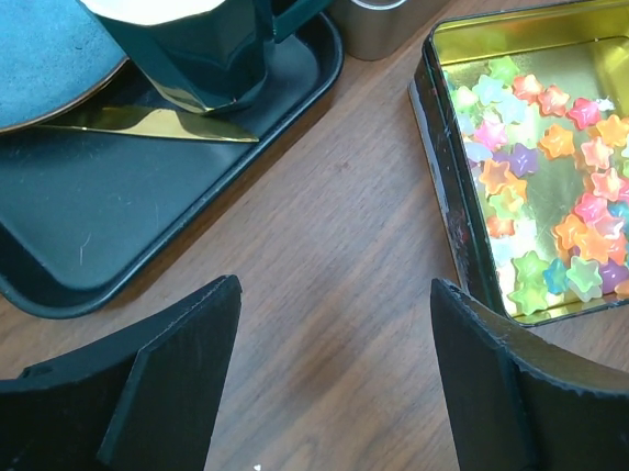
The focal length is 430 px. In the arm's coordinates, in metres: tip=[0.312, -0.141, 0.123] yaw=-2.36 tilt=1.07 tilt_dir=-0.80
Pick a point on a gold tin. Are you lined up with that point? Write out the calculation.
Gold tin: pixel (626, 53)
Spot straight below the gripper: (337, 298)
Error right in the picture ≈ 0.199 m
Error up in the picture ≈ 0.166 m
Picture right, in the arm's axes = (cos(yaw), sin(yaw)) = (cos(-2.36), sin(-2.36)) = (-0.710, -0.704)
Picture up, in the arm's axes = (-sin(yaw), cos(yaw)) = (0.704, -0.710)
Move = error right × picture right + error up × picture up = 0.199 × (-0.710, -0.704) + 0.166 × (0.704, -0.710) = (-0.024, -0.258) m
New position = tip + move = (0.312, -0.141) + (-0.024, -0.258) = (0.288, -0.399) m
Distance to move = √((-0.024)² + (-0.258)²) = 0.259 m
Lined up (within 0.02 m)? 0.259 ≥ 0.02, so no
